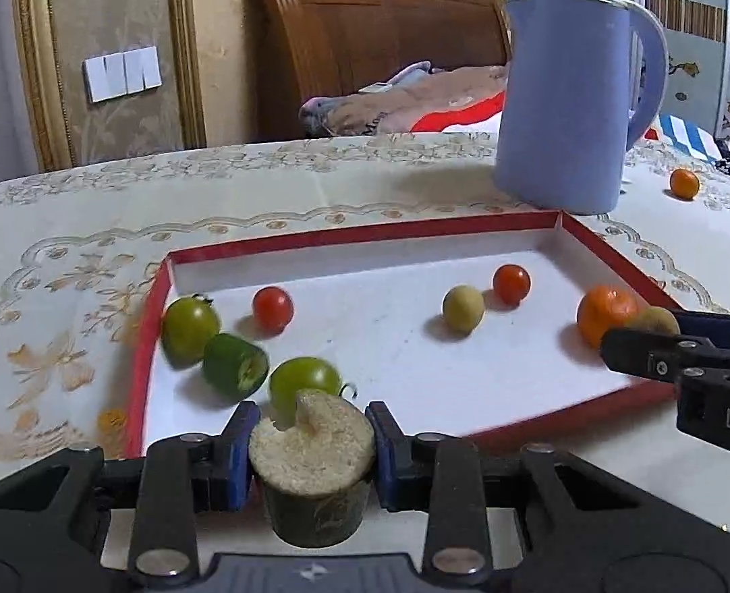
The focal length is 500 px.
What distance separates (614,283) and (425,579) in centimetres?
34.0

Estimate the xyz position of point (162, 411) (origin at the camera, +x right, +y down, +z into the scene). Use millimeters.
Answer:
(-103, 60, 241)

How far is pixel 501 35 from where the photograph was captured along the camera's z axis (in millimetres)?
2403

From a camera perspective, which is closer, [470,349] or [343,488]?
[343,488]

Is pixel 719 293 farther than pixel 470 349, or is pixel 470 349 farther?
pixel 719 293

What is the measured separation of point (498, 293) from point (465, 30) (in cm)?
208.8

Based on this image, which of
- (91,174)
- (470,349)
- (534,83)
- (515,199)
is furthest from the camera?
(91,174)

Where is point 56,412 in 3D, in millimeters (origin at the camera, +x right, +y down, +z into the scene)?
(-170, 66, 238)

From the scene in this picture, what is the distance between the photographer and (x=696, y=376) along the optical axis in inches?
5.15

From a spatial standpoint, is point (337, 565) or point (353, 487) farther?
point (353, 487)

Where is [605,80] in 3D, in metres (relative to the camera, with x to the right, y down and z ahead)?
(0.247, -0.213, 0.435)

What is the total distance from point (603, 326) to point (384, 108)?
1.007 metres

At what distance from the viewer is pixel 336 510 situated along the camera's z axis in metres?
0.113

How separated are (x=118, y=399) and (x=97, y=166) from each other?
0.479m

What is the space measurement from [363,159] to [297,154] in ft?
0.283

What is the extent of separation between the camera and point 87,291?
0.344 meters

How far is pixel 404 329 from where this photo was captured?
314mm

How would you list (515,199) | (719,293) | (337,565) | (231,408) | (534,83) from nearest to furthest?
(337,565)
(231,408)
(719,293)
(534,83)
(515,199)

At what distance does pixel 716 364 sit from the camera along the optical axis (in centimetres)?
14.0

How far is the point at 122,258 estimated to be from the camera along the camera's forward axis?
0.389 metres

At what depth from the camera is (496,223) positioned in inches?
15.07

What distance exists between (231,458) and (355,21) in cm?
153.4

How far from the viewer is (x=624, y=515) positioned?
67 millimetres
